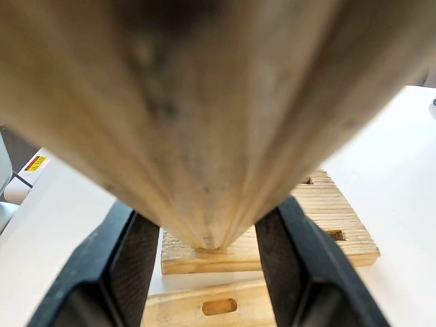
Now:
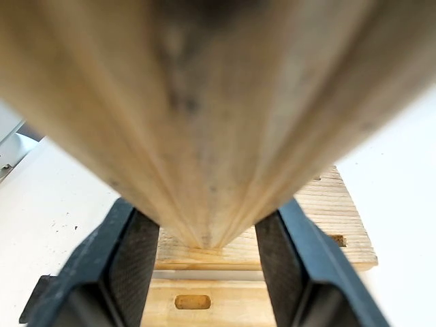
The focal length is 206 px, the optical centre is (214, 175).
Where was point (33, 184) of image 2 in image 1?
[29, 246]
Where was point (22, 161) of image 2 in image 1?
[11, 227]
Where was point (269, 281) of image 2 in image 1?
on the gripper
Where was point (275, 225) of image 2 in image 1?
on the gripper
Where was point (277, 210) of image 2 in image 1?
on the gripper
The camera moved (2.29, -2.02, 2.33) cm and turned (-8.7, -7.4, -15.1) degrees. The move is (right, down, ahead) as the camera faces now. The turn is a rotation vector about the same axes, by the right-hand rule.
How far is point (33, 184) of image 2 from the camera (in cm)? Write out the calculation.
Same point in image 1: (29, 246)
Lens distortion: small
Corrected for the turn = (29, 246) rotated by (8.7, 7.4, 15.1) degrees = (69, 167)
Disparity in x = 69 − 33 = 36 px
Pixels from centre = 69 − 214 = -145 px
Depth = (focal length × move right − pixels from centre × move ahead) / disparity = (206 × 2.29 − (-145) × 2.33) / 36 = (471.74 − (-337.85)) / 36 = 809.59 / 36 = 22.5 cm
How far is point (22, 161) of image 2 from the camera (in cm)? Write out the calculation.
Same point in image 1: (11, 227)
Lens distortion: small
Corrected for the turn = (11, 227) rotated by (8.7, 7.4, 15.1) degrees = (57, 147)
Disparity in x = 57 − 22 = 35 px
Pixels from centre = 57 − 214 = -157 px
Depth = (focal length × move right − pixels from centre × move ahead) / disparity = (206 × 2.29 − (-157) × 2.33) / 35 = (471.74 − (-365.81)) / 35 = 837.55 / 35 = 23.9 cm
